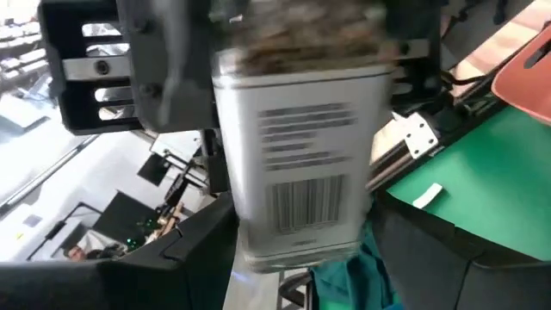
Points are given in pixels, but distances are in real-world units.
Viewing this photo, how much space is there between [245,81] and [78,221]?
166.96 inches

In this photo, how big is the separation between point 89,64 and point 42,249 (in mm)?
4194

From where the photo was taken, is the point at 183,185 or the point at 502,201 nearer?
the point at 502,201

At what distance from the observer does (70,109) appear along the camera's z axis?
119 millimetres

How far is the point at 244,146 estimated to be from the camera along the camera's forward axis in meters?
0.075

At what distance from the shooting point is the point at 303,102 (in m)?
0.072

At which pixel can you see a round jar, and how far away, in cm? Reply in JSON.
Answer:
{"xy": [300, 172], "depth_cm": 8.2}

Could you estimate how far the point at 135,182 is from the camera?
3.855 m

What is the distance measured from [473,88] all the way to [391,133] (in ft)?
0.605

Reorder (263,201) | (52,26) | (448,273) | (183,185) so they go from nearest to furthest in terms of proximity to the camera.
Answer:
(448,273) < (263,201) < (52,26) < (183,185)

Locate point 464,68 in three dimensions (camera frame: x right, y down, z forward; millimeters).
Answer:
(378, -181, 560)

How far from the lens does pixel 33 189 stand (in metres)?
3.349

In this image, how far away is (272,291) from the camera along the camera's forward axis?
7.651 feet

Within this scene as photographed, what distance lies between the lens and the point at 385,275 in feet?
1.374

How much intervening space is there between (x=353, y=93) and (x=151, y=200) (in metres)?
4.226

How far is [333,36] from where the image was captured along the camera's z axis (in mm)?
69

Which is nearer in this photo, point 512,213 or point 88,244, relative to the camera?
point 512,213

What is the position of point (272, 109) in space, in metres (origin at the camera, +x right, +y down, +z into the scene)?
(-0.001, -0.012, 0.071)
